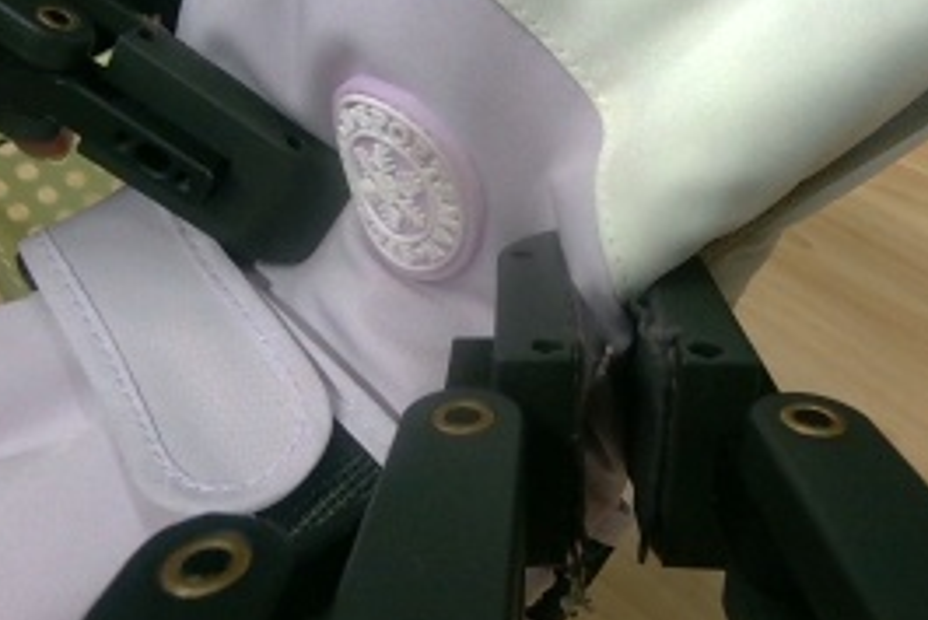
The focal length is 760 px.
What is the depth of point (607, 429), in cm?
9.5
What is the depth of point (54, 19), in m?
0.109
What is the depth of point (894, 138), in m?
0.092
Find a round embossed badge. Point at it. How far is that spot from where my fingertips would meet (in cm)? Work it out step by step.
Where the fingertips would meet: at (576, 324), depth ≈ 11.2 cm
Round embossed badge: at (404, 180), depth ≈ 10.8 cm
Forward = object depth - fingertip depth = 10.8 - 11.2 = -0.4 cm
Right of the fingertips ≈ -2.5 cm
Down from the fingertips ≈ -2.1 cm
Total distance = √(forward² + right² + down²) = √((-0.4)² + (-2.5)² + (-2.1)²) = 3.3 cm
